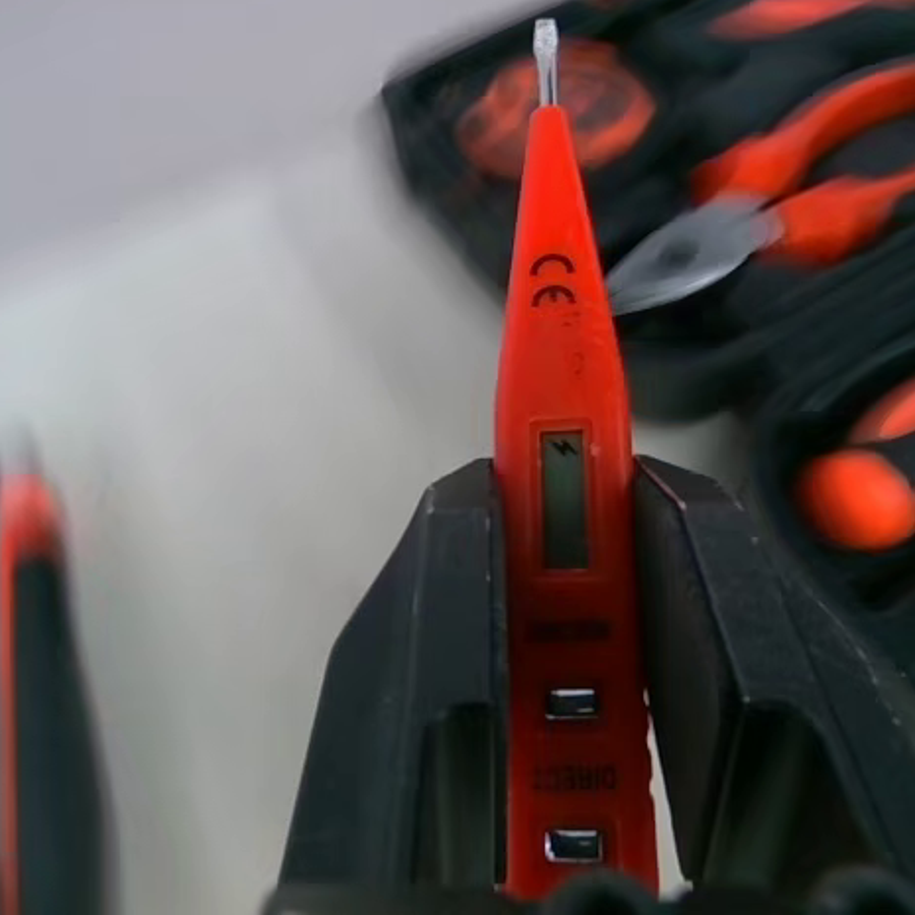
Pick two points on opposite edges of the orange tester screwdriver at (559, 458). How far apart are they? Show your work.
Physical span ≈ 1.5 cm
Opposite edges: (494, 460), (630, 456)
Span in pixels = √((630 - 494)² + (460 - 456)²) = 136 px
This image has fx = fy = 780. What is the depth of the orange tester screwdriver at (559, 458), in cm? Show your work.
Depth = focal length · physical span / span in pixels = 780 · 1.5 / 136 = 8.6 cm
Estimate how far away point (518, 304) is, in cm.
9.3
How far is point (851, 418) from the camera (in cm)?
15.7
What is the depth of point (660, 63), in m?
0.22
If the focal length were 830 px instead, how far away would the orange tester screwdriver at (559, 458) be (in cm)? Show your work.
Depth = focal length · physical span / span in pixels = 830 · 1.5 / 136 = 9.2 cm
